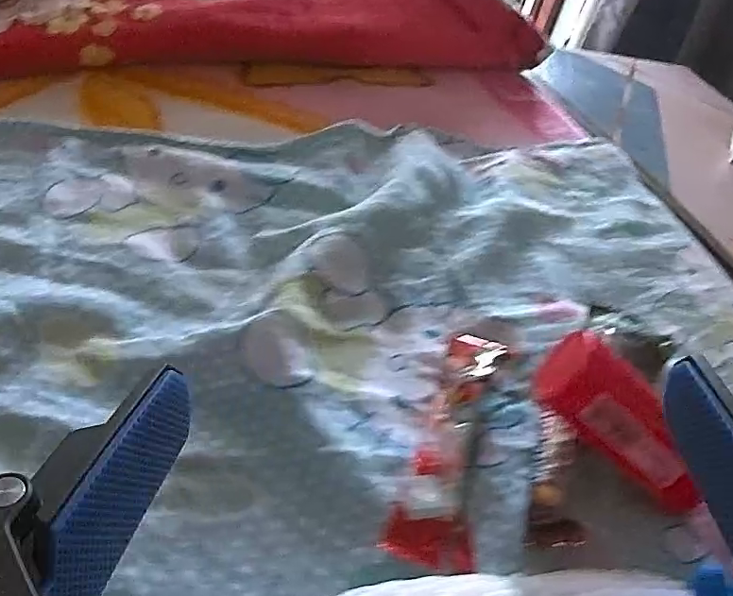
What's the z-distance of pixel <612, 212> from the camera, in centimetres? ~36.9 cm
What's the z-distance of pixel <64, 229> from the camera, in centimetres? ~25.1 cm
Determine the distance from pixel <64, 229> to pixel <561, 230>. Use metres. ~0.279 m
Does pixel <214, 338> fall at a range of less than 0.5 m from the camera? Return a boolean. true
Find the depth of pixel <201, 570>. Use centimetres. ~17.0 cm
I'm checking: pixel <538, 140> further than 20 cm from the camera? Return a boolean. true
